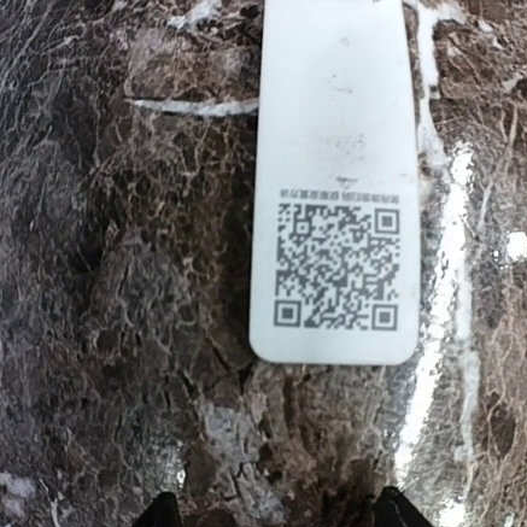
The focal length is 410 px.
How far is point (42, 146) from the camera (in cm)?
10.9
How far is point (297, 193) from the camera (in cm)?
8.3
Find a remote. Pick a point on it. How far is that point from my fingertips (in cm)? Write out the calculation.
Where the fingertips would meet: at (279, 510), depth ≈ 9.2 cm
Remote: at (334, 276), depth ≈ 8.2 cm
Ahead = object depth - fingertip depth = 8.2 - 9.2 = -1.0 cm
Right of the fingertips ≈ 1.0 cm
Down from the fingertips ≈ -5.7 cm
Straight-line distance = sqrt(ahead^2 + right^2 + down^2) = sqrt((-1.0)^2 + 1.0^2 + (-5.7)^2) = 5.9 cm
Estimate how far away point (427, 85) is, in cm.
10.4
